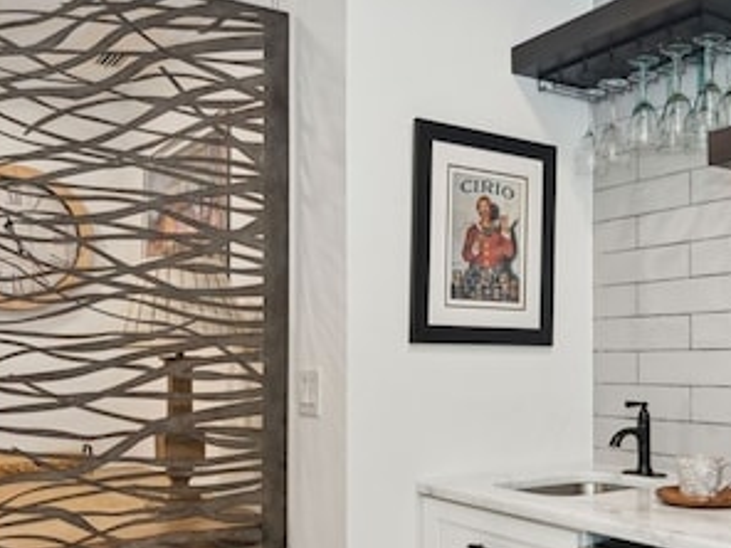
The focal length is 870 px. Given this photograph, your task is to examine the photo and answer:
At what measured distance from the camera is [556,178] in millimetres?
2718

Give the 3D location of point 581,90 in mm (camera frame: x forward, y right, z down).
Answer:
(2714, 678, -572)

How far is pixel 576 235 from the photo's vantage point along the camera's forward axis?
275 cm

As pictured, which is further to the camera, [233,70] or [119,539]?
[233,70]

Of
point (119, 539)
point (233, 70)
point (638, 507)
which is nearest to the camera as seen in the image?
point (638, 507)

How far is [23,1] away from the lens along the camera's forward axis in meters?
3.44

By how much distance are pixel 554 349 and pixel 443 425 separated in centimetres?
48

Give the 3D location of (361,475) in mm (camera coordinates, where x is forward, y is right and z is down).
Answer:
(2287, -7, 534)

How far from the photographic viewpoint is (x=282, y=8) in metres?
2.78

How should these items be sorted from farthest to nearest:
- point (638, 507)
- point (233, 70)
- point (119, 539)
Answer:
point (233, 70) → point (119, 539) → point (638, 507)

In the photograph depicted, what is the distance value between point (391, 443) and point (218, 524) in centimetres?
58

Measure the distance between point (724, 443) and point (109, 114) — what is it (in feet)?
10.7

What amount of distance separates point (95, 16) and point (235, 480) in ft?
4.35

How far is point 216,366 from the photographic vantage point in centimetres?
273

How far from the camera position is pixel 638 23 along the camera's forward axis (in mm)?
2218

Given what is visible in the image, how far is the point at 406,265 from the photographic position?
95.7 inches

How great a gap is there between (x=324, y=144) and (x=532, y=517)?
1.17 meters

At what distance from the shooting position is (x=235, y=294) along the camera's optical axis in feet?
8.35

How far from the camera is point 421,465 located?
2.39 m

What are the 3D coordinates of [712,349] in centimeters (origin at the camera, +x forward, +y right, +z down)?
(231, 97, 21)

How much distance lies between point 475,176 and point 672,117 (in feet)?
1.98
